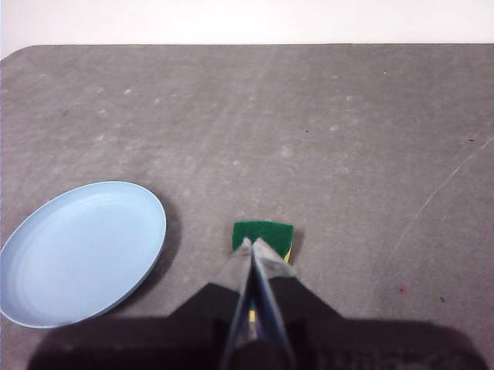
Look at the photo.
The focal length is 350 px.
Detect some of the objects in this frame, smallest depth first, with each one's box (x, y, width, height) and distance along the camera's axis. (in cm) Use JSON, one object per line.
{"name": "green and yellow sponge", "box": [232, 220, 61, 42], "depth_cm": 37.0}
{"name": "light blue plate", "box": [0, 181, 166, 147], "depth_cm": 41.9}

